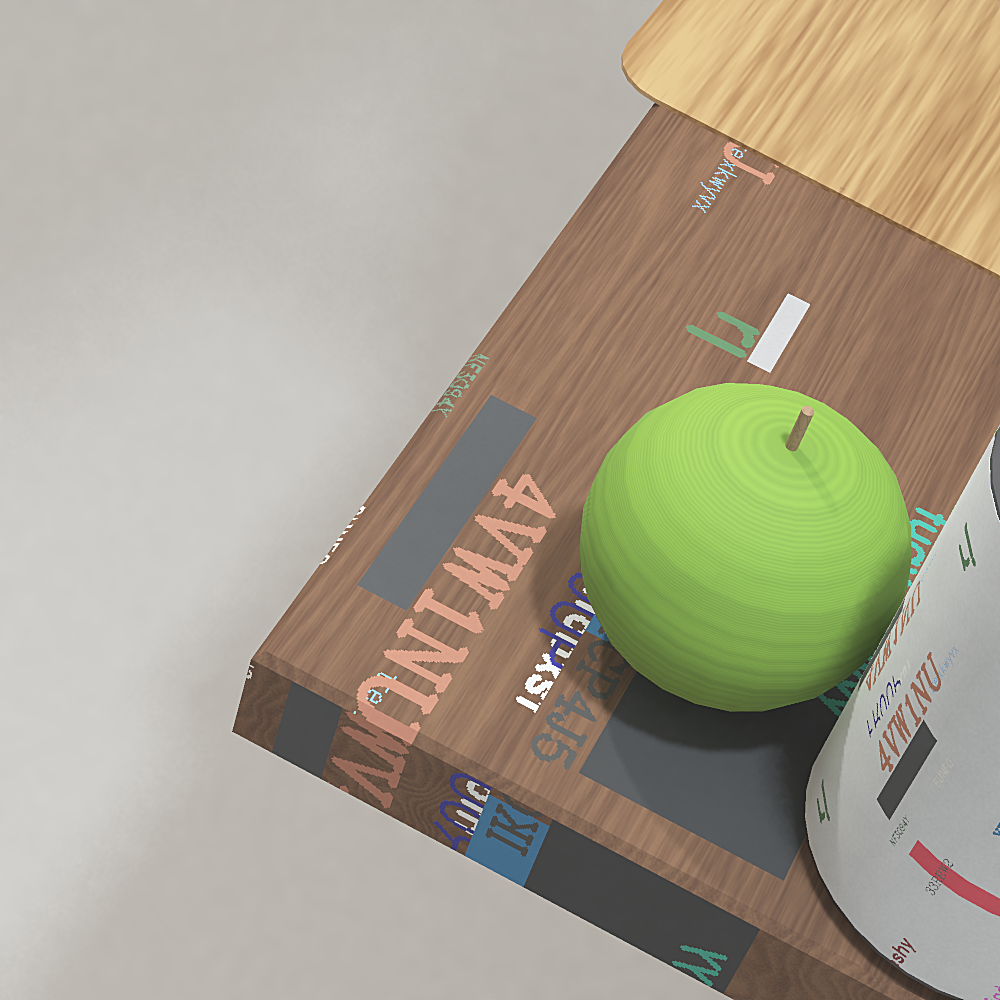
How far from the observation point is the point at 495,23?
179.3cm

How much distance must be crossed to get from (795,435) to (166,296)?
109.1 centimetres

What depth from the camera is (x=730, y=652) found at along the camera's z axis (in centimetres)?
49.7

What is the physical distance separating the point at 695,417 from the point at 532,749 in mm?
73

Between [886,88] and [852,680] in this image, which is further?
[886,88]

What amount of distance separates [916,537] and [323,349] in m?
1.00

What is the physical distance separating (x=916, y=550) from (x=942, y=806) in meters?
0.12

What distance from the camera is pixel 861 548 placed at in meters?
0.50

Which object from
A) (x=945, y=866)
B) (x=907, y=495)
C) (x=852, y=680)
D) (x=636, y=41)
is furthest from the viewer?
(x=636, y=41)

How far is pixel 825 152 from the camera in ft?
2.16

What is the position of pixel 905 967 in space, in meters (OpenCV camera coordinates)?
(0.076, 0.088, 0.496)

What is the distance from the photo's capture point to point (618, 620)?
0.51 meters

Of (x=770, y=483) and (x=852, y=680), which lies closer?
(x=770, y=483)

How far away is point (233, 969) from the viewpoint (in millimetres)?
1269

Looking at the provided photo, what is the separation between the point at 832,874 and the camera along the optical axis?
0.50 metres

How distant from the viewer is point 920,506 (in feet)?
1.92

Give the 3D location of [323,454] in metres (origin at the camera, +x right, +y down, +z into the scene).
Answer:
(-0.101, -0.026, 1.500)

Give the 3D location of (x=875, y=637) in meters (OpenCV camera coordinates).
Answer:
(0.073, 0.027, 0.509)

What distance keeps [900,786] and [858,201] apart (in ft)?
0.70

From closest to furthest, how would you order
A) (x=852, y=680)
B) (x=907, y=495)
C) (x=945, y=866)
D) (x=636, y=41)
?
(x=945, y=866) → (x=852, y=680) → (x=907, y=495) → (x=636, y=41)

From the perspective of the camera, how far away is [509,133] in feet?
5.65

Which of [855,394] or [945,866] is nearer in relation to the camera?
[945,866]
